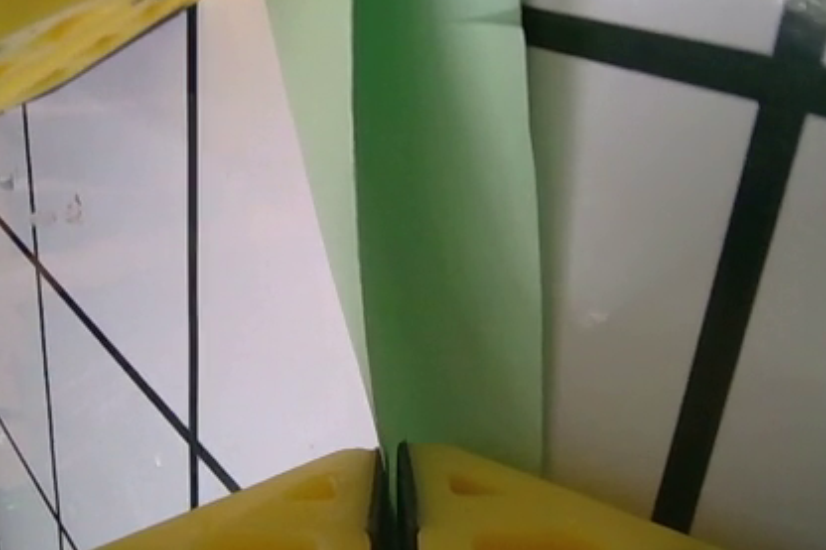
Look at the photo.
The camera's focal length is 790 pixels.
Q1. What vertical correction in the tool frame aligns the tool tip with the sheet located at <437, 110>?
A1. 0.042 m up.

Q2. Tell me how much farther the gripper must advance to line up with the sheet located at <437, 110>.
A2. 0.013 m forward.

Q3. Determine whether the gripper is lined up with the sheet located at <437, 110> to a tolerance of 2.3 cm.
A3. no

